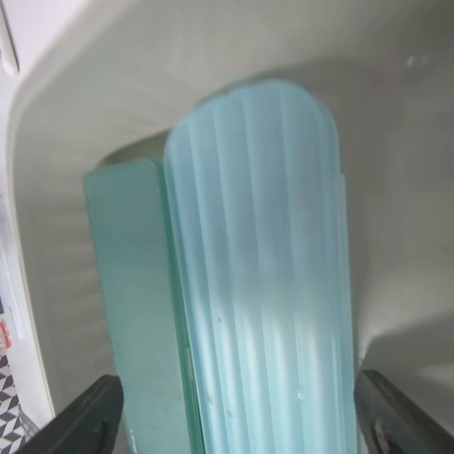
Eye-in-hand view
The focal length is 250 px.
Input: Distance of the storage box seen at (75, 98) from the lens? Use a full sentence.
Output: The camera sees the storage box seen at (75, 98) at a depth of 9.9 cm.
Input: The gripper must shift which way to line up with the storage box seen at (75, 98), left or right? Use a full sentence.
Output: In this image, the storage box seen at (75, 98) sits on the gripper's left.
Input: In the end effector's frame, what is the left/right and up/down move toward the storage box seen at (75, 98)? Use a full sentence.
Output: To center the storage box seen at (75, 98) on the tool axis, the gripper moves 6.0 cm left and 8.8 cm up.
